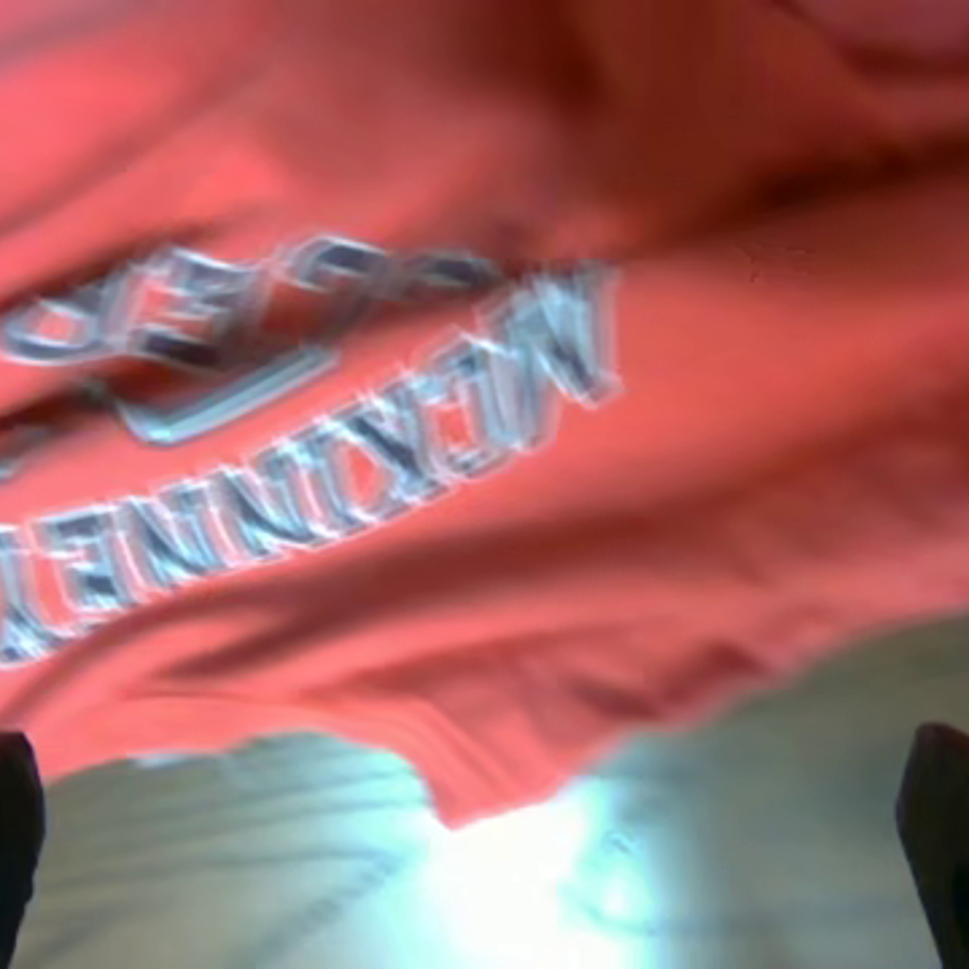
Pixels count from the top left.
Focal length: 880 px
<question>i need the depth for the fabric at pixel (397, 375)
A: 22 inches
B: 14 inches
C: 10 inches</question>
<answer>C</answer>
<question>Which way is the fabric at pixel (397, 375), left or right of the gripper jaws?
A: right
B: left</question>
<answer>B</answer>
